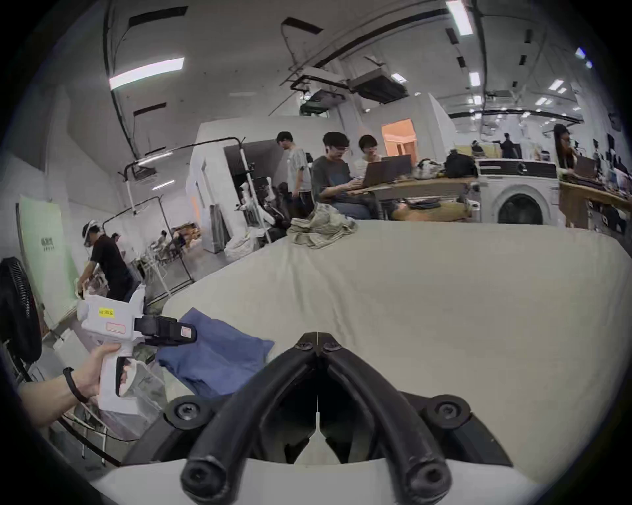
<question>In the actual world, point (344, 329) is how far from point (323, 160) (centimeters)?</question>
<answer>167.1 centimeters.</answer>
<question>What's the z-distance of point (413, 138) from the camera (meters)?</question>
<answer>4.622 meters.</answer>
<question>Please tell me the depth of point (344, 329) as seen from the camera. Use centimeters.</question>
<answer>34.0 centimeters.</answer>
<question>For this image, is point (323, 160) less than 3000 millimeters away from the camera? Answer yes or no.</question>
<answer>Yes.</answer>
